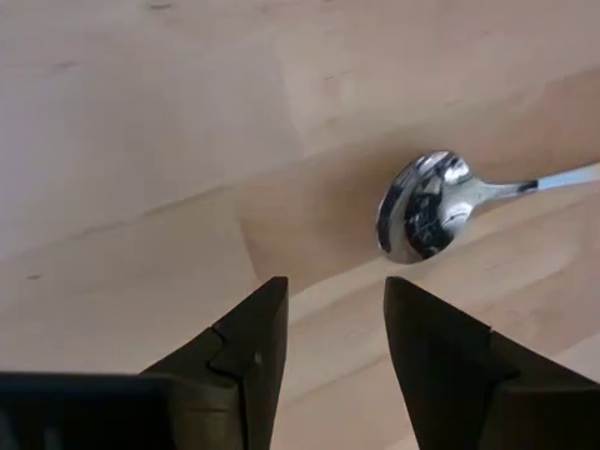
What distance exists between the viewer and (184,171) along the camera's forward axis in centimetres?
12.9

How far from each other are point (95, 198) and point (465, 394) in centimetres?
11.1

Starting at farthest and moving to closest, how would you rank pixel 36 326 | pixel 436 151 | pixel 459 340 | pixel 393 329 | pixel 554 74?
pixel 554 74 > pixel 436 151 > pixel 36 326 > pixel 393 329 > pixel 459 340

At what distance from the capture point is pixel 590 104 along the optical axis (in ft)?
0.633

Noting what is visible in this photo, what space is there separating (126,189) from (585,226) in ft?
0.710

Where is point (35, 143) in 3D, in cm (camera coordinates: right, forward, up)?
(-7.5, 11.2, 2.3)

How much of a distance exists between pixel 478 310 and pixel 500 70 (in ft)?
0.348

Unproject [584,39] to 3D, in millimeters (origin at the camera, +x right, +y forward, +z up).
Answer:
(126, 183, 83)

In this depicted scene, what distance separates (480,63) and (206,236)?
12.8 centimetres

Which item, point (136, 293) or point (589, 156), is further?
point (589, 156)

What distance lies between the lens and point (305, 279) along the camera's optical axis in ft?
0.504

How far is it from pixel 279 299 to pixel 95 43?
0.090 meters

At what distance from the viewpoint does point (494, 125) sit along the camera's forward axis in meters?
0.174

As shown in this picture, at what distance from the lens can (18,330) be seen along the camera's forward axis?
0.392ft

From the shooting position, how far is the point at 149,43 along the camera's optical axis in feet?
0.389

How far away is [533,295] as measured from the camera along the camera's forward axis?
20.4 cm

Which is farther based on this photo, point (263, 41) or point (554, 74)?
point (554, 74)

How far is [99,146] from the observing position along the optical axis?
119 millimetres

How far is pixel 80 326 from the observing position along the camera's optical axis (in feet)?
0.414

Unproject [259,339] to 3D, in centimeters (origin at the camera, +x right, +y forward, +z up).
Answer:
(-0.7, 7.2, -2.0)

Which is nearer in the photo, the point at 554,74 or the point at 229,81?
the point at 229,81

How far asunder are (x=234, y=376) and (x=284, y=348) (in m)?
0.041

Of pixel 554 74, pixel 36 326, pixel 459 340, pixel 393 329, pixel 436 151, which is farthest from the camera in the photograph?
pixel 554 74
